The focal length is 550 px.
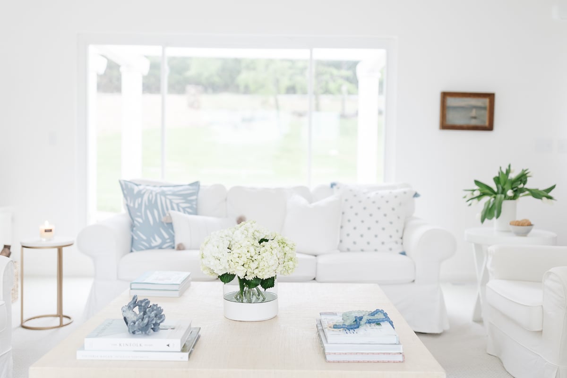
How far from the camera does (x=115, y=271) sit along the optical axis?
3332 mm

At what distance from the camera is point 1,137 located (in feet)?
15.9

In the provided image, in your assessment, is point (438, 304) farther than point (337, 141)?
No

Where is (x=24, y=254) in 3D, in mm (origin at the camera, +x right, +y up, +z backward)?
(-2283, -577, -4871)

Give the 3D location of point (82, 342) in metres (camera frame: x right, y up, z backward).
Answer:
(-0.67, -0.51, -1.84)

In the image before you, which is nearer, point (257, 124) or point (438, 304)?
point (438, 304)

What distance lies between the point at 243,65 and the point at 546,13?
2699 mm

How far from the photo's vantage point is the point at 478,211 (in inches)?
195

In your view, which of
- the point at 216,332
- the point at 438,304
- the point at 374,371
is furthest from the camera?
the point at 438,304

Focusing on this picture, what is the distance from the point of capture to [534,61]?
192 inches

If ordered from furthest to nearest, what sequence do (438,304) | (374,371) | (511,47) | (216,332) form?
(511,47) → (438,304) → (216,332) → (374,371)

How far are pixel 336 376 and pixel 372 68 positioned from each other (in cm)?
379

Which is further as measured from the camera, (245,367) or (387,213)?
(387,213)

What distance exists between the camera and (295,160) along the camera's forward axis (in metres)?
5.07

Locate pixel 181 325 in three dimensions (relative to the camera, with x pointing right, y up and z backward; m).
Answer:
(-0.34, -0.46, -1.86)

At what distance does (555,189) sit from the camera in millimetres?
4941

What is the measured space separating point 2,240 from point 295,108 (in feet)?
8.82

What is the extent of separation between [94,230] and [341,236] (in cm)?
157

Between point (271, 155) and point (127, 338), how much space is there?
3460mm

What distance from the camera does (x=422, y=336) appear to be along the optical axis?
3.33 m

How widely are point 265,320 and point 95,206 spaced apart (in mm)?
3315

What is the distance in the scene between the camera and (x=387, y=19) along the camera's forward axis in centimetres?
483

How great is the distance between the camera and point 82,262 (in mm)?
4891
